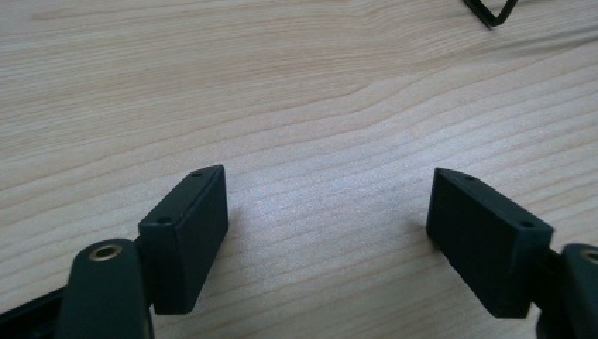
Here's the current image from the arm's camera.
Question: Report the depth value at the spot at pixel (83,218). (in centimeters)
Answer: ~11.2cm

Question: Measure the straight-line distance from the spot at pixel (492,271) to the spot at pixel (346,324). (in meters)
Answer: ~0.050m

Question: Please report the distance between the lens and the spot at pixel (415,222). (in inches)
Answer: ~4.5in

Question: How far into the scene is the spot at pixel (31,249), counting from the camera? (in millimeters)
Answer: ~107mm

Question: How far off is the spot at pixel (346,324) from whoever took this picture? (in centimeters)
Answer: ~9.8cm

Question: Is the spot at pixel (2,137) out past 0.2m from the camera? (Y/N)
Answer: N

